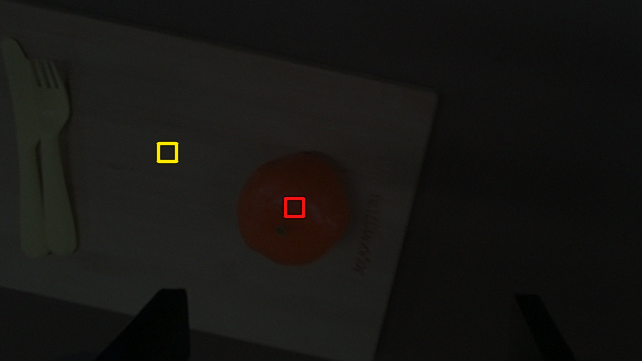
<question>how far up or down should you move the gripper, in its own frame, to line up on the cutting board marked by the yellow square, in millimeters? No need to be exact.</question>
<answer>Up 15 millimetres.</answer>
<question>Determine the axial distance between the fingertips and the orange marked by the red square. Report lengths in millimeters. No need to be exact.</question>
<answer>About 186 millimetres.</answer>
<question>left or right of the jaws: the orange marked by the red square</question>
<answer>Left.</answer>
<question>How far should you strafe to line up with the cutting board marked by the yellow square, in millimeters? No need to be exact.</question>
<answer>Left 149 millimetres.</answer>
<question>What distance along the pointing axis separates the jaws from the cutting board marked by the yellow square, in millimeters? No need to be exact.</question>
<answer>About 238 millimetres.</answer>
